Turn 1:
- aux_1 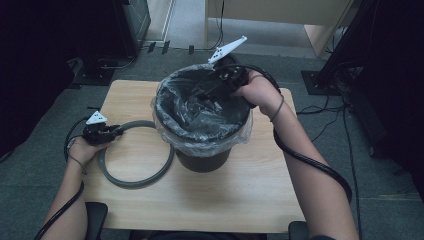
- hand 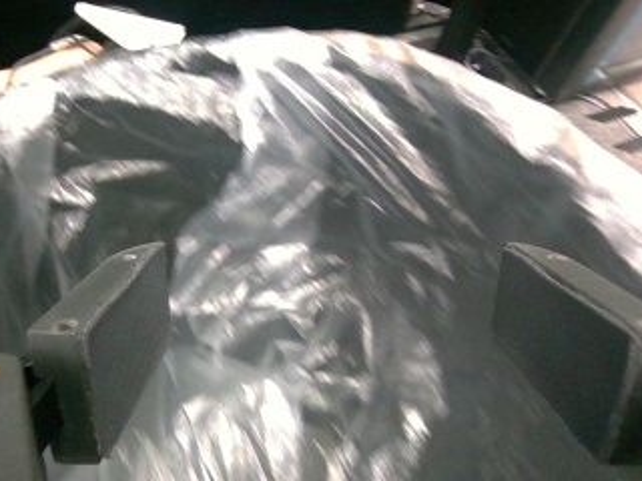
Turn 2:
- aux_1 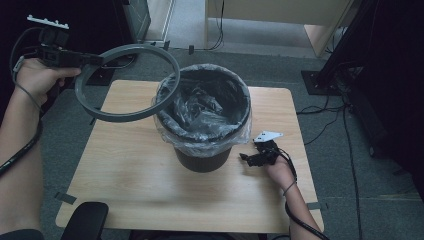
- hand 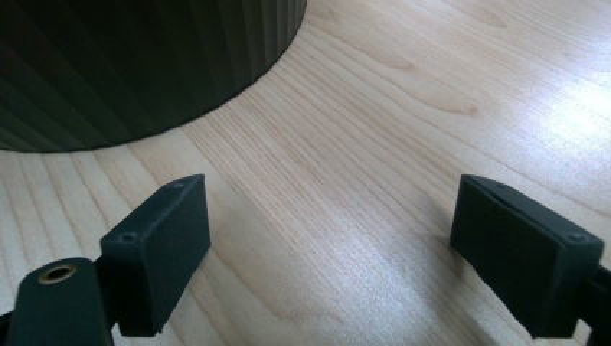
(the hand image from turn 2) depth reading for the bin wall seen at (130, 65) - 0.3 feet
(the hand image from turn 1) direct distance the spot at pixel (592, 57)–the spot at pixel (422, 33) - 1.8 feet
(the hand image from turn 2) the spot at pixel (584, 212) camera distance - 0.4 feet
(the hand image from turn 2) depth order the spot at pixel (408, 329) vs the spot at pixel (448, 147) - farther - the spot at pixel (448, 147)
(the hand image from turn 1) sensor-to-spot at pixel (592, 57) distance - 4.4 feet
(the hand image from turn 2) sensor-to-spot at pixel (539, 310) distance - 0.2 feet
